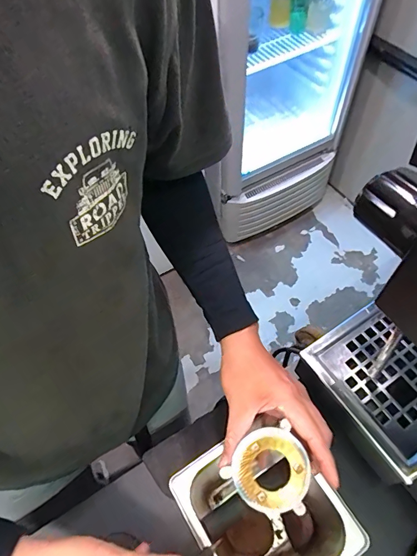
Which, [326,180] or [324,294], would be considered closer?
[324,294]

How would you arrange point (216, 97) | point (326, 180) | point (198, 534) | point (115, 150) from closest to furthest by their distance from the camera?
point (115, 150) < point (216, 97) < point (198, 534) < point (326, 180)

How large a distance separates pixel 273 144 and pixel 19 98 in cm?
183.2

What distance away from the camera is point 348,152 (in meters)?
1.697

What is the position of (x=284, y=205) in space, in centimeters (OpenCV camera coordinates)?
(37.6, -35.7, 192.3)

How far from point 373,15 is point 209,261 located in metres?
1.184

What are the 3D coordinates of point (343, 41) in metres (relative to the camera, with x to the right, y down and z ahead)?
(0.458, -0.799, 1.312)

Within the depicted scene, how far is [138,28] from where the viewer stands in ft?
0.741

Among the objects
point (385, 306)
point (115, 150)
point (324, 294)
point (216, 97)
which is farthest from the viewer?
point (324, 294)

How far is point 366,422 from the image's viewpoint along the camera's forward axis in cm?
40.6

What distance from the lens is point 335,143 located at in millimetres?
1650

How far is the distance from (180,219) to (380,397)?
297mm

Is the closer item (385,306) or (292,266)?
(385,306)

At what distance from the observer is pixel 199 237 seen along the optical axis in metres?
0.455

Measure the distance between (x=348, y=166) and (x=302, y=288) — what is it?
586 mm

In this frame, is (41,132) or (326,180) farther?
(326,180)

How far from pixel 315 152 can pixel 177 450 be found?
4.803ft

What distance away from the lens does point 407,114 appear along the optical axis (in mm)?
1376

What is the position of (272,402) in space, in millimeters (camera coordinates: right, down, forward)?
(64, 125, 389)

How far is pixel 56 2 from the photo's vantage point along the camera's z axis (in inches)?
7.28

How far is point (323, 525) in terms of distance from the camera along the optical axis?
49.5cm

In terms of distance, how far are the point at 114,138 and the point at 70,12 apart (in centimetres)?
6.7

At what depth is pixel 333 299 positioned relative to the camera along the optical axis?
1.682 metres
